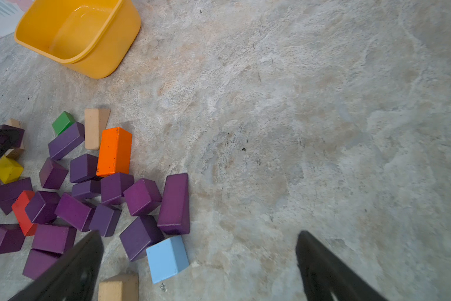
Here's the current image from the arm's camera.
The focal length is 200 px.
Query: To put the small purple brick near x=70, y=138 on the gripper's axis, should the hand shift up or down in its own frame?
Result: down
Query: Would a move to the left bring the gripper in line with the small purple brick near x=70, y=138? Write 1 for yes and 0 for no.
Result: 1
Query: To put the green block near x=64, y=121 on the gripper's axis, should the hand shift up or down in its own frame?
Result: down
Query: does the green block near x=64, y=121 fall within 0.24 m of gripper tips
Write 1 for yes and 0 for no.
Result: 0
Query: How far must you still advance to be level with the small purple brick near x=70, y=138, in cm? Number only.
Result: 23.3
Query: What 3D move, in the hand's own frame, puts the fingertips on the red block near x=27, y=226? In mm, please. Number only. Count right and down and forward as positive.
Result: (-277, 178, 149)
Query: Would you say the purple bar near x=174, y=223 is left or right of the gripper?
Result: left
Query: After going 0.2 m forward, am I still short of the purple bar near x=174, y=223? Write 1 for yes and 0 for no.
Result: 0
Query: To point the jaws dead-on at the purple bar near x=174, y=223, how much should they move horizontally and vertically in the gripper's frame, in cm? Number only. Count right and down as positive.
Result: (-3.6, 11.1)
